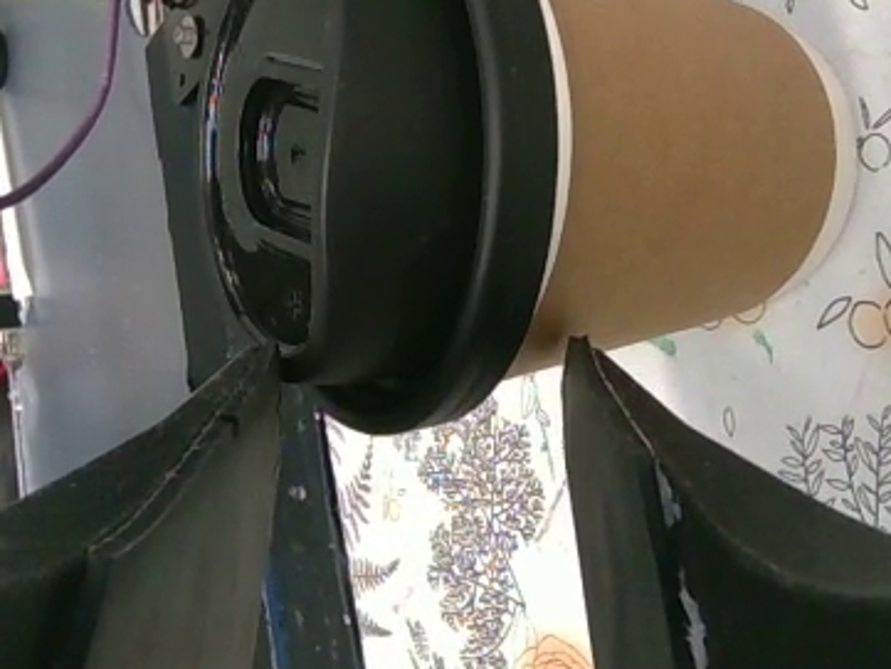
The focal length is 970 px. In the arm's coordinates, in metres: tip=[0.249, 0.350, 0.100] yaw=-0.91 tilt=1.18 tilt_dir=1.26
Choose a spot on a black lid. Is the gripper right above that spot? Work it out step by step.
Black lid: pixel (378, 107)
Where the gripper would land: (428, 367)
Error right in the image ≈ 0.021 m, after correcting for the viewing angle (in raw pixels, the point is left of the landing spot)
Error up in the image ≈ 0.037 m
Image right, in the arm's axes = (cos(yaw), sin(yaw)) = (cos(-0.91), sin(-0.91)) = (0.614, -0.790)
Image up, in the arm's axes = (-sin(yaw), cos(yaw)) = (0.790, 0.614)
Move = error right * image right + error up * image up = 0.021 * (0.614, -0.790) + 0.037 * (0.790, 0.614) = (0.042, 0.006) m
Target = tip + move = (0.249, 0.350) + (0.042, 0.006) = (0.291, 0.356) m
Length of the move = sqrt(0.042^2 + 0.006^2) = 0.042 m
Lined up (within 0.02 m)? 0.042 >= 0.02, so no
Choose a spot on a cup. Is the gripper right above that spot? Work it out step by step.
Cup: pixel (499, 144)
Where the gripper would land: (428, 367)
Error right in the image ≈ 0.031 m
Error up in the image ≈ 0.032 m
Image right, in the arm's axes = (cos(yaw), sin(yaw)) = (cos(-0.91), sin(-0.91)) = (0.614, -0.790)
Image up, in the arm's axes = (-sin(yaw), cos(yaw)) = (0.790, 0.614)
Move = error right * image right + error up * image up = 0.031 * (0.614, -0.790) + 0.032 * (0.790, 0.614) = (0.044, -0.005) m
Target = tip + move = (0.249, 0.350) + (0.044, -0.005) = (0.293, 0.345) m
Length of the move = sqrt(0.044^2 + (-0.005)^2) = 0.044 m
Lined up (within 0.02 m)? 0.044 >= 0.02, so no
